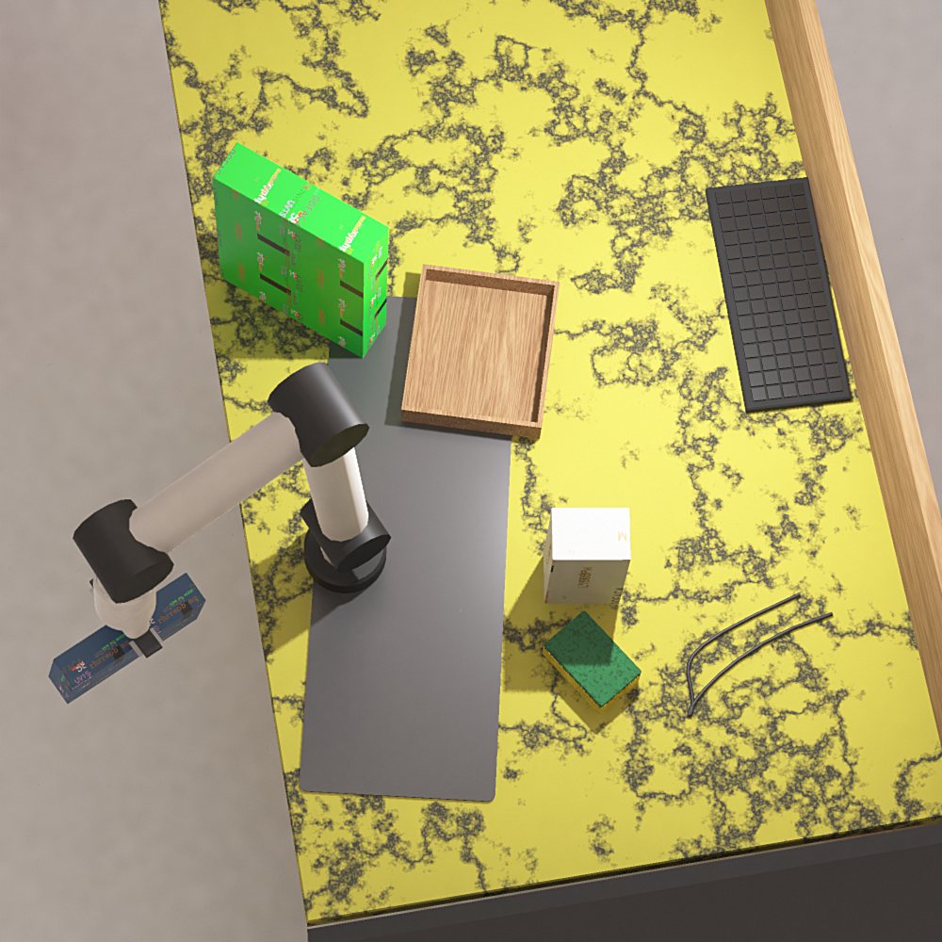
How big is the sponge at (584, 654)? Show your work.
Real span ≈ 10.5 cm
Endpoints: (561, 629), (622, 694)
Span in the image = √((622 - 561)² + (694 - 629)²) = 89 px
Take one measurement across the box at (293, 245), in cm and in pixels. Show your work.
Real span ≈ 24.1 cm
Endpoints: (214, 200), (386, 298)
Span in the image = √((386 - 214)² + (298 - 200)²) = 198 px
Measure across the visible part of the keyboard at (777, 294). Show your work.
Real span ≈ 13.0 cm
Endpoints: (725, 304), (828, 285)
Span in the image = √((828 - 725)² + (304 - 285)²) = 105 px
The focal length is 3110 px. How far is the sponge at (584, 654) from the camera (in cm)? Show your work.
Depth = focal length · real span / span in the image = 3110 · 10.5 / 89 = 366.9 cm
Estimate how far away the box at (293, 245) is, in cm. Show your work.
Depth = focal length · real span / span in the image = 3110 · 24.1 / 198 = 378.5 cm
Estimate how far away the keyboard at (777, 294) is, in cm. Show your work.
Depth = focal length · real span / span in the image = 3110 · 13.0 / 105 = 385.0 cm
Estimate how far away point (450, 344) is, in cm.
379.7
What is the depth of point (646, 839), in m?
3.594
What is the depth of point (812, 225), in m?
3.864
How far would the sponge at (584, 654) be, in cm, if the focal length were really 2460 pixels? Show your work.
Depth = focal length · real span / span in the image = 2460 · 10.5 / 89 = 290.2 cm
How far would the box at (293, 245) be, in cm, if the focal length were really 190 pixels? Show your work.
Depth = focal length · real span / span in the image = 190 · 24.1 / 198 = 23.1 cm
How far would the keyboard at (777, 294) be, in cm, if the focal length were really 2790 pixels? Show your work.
Depth = focal length · real span / span in the image = 2790 · 13.0 / 105 = 345.4 cm
